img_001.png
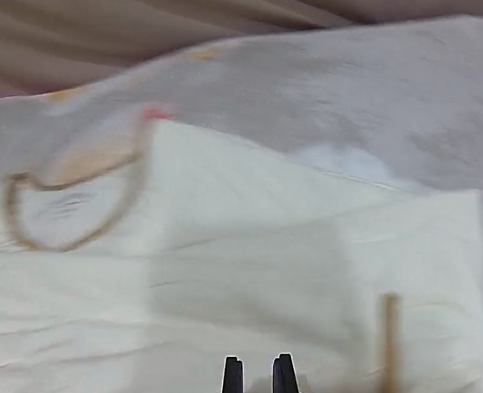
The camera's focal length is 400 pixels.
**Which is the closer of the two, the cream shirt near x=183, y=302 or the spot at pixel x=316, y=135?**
the cream shirt near x=183, y=302

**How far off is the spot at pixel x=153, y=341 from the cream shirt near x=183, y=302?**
2.7 centimeters

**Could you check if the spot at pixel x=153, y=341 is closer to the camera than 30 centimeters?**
yes

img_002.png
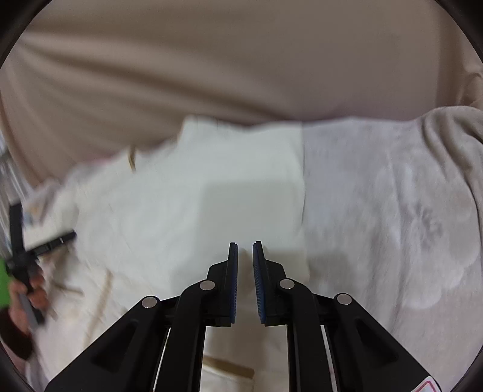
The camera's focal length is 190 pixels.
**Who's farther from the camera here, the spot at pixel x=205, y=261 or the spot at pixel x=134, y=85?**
the spot at pixel x=134, y=85

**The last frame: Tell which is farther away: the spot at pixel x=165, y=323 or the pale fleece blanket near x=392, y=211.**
the pale fleece blanket near x=392, y=211

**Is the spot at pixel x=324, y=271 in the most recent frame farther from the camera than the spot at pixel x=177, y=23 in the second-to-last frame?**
no

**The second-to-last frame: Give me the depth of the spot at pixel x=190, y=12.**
42.9 centimeters

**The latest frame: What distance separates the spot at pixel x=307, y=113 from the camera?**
26.8 centimeters

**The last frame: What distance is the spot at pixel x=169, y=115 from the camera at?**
29.9 centimeters

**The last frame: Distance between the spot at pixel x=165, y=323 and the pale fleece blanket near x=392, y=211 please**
20.3 centimeters

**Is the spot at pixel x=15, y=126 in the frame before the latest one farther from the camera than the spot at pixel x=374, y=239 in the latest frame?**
yes

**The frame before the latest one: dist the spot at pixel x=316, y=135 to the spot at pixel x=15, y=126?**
41.8 centimeters

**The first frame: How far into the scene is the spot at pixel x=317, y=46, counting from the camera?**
40.1 centimeters

